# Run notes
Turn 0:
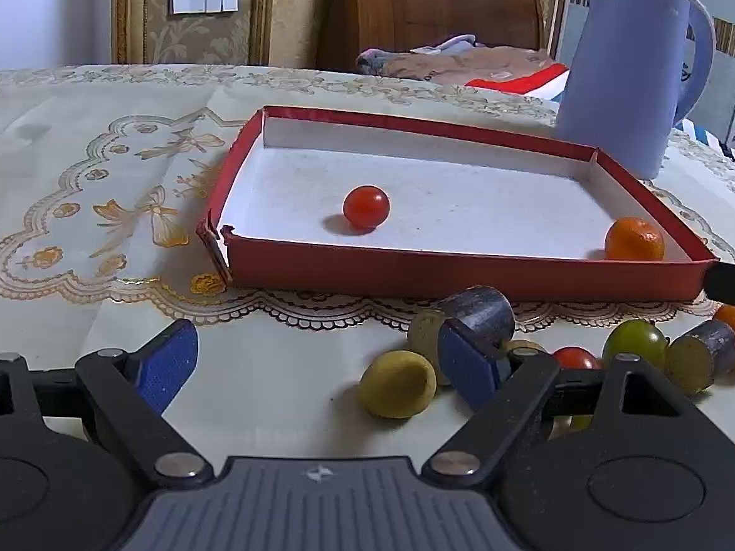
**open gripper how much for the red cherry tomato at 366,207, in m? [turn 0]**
0.029 metres

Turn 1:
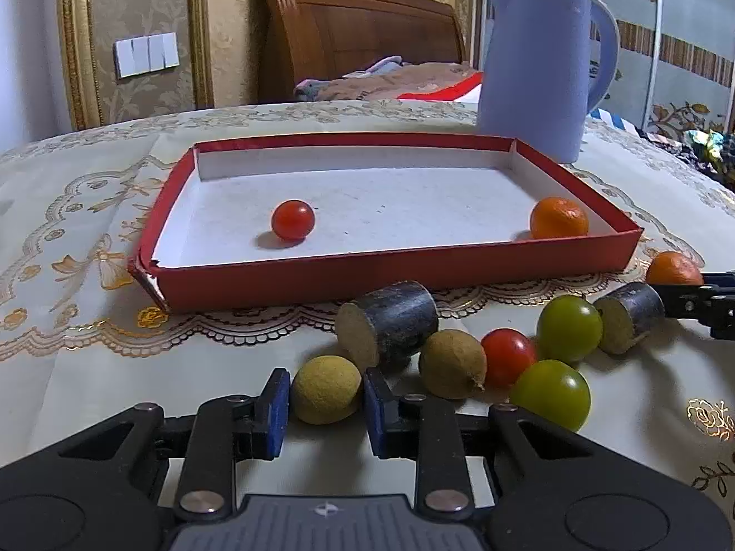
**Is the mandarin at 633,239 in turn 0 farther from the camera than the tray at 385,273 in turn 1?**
yes

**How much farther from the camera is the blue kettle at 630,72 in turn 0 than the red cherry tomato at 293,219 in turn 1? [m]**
0.154 metres

